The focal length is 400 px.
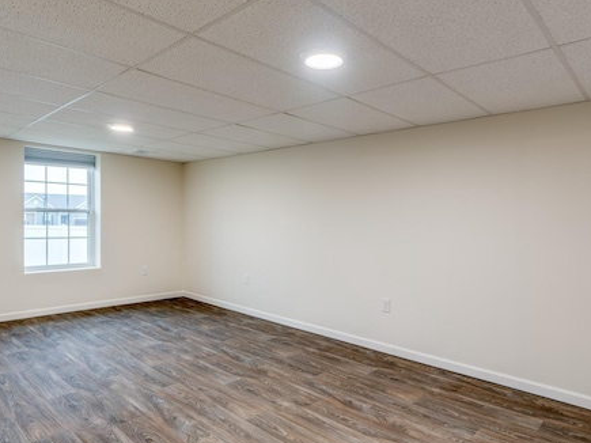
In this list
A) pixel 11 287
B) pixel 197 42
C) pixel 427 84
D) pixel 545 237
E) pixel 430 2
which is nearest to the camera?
pixel 430 2

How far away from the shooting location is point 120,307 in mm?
5585

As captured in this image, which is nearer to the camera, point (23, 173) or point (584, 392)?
point (584, 392)

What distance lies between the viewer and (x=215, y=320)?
5100 millimetres

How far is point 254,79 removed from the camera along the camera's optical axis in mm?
2550

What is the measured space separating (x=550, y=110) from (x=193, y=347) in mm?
3728

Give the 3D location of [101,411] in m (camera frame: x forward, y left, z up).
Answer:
(2.66, 1.32, -1.28)

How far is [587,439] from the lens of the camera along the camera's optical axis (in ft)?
8.27

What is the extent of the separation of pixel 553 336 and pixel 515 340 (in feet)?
0.87

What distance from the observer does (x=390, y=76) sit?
250 centimetres

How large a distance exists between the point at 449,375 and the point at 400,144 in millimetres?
2134

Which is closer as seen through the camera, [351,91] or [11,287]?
[351,91]

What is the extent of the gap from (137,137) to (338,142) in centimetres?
223

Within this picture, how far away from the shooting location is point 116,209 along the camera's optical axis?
568cm

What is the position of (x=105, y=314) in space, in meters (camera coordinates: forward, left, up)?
(5.18, 2.50, -1.22)

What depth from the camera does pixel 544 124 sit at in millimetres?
3164

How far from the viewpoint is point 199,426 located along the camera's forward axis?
252 cm

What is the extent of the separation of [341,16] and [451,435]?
2448 mm

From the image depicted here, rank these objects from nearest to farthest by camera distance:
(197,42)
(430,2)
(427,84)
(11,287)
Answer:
(430,2) < (197,42) < (427,84) < (11,287)

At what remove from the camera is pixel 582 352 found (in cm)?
298

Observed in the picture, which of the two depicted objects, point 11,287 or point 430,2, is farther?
point 11,287

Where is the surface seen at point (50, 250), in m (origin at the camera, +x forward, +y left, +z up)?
(5.20, 3.23, -0.39)

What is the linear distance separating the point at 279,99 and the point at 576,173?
2226 mm
